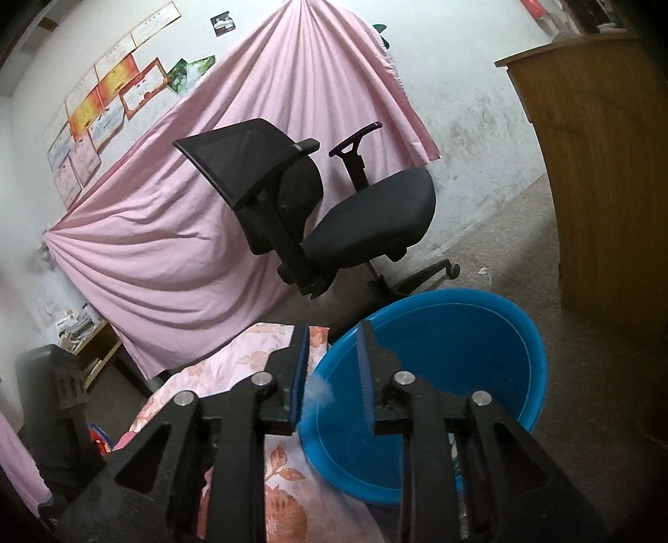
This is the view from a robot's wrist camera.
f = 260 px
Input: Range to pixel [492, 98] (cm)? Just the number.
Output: 99.6
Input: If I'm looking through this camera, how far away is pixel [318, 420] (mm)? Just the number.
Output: 249
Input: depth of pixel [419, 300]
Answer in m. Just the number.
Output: 0.337
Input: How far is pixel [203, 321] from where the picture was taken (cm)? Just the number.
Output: 106.5
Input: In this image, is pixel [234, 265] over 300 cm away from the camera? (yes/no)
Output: No
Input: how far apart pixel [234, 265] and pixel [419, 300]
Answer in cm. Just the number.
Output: 87.9
